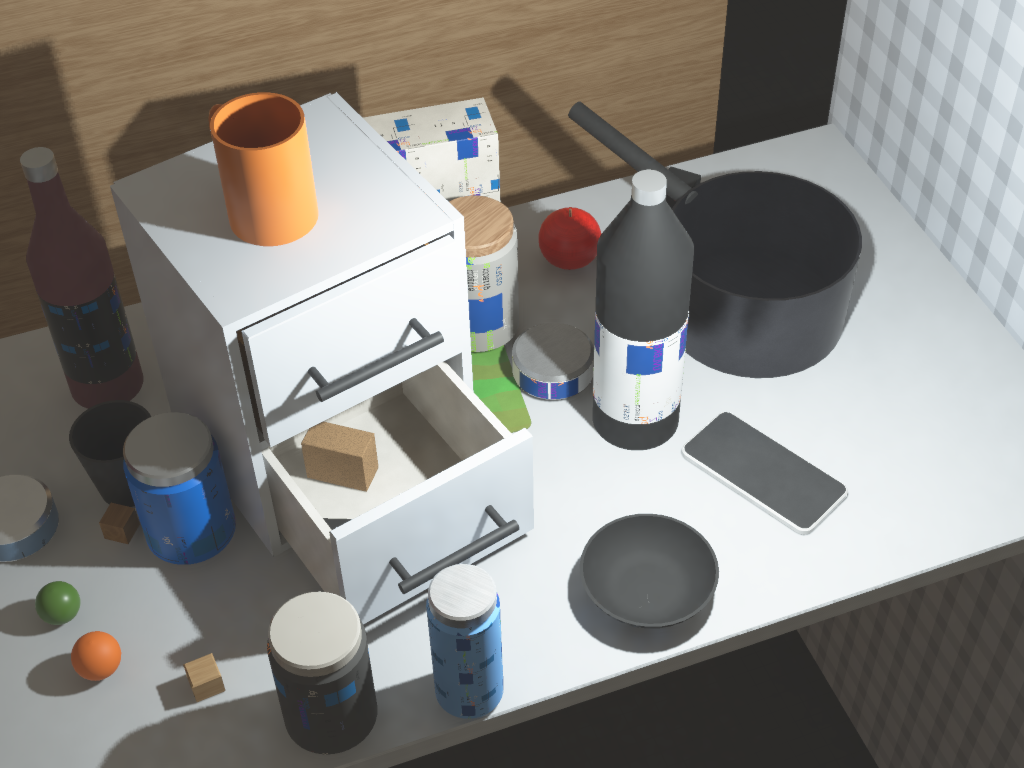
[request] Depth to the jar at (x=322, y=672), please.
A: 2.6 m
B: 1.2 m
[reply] B
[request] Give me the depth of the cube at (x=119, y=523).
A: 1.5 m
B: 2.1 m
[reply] A
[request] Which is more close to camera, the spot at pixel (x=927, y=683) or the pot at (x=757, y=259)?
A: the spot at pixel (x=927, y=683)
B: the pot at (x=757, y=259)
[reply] B
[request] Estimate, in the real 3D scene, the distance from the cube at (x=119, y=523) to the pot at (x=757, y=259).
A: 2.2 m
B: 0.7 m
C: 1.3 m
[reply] B
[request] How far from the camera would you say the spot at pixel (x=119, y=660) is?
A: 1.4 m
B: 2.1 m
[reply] A
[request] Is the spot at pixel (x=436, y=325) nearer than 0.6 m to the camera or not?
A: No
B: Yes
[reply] A
